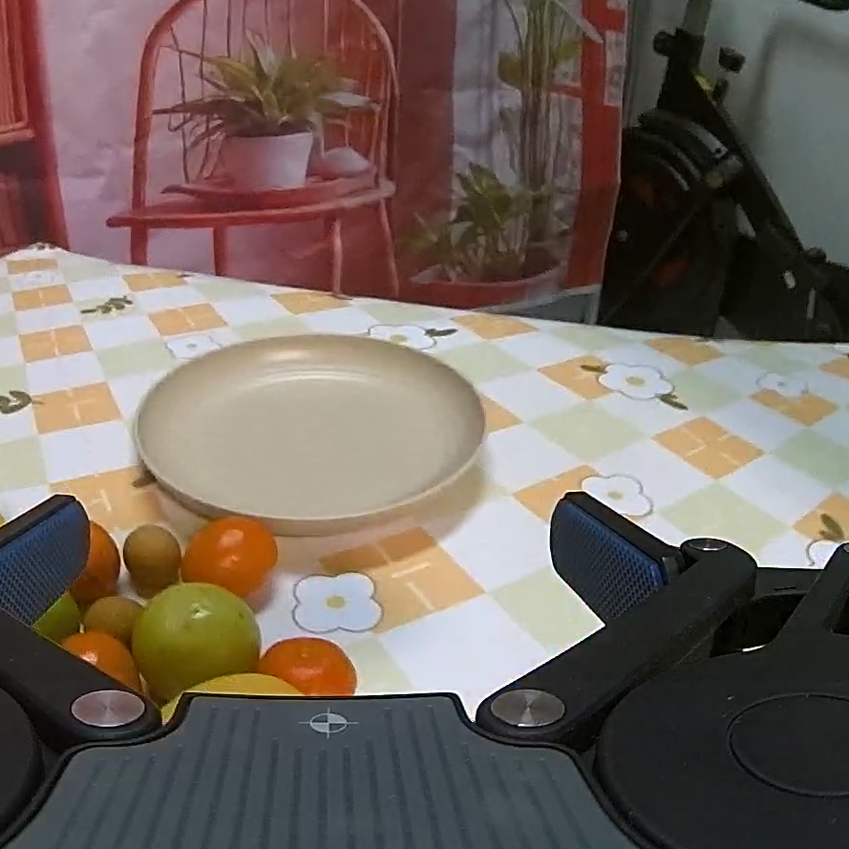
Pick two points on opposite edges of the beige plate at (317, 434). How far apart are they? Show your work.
Physical size ≈ 19.0 cm
Edge pixels: (135, 435), (483, 435)
Size in the image = 483 - 135 = 348 px
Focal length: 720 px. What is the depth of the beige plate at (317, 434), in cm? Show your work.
Distance from the camera = focal length · physical size / size in the image = 720 · 19.0 / 348 = 39.3 cm
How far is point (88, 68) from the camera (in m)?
0.893
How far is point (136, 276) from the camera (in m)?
0.677
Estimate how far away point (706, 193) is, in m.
1.170
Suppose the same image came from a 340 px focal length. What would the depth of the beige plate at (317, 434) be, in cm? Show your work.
Distance from the camera = focal length · physical size / size in the image = 340 · 19.0 / 348 = 18.6 cm
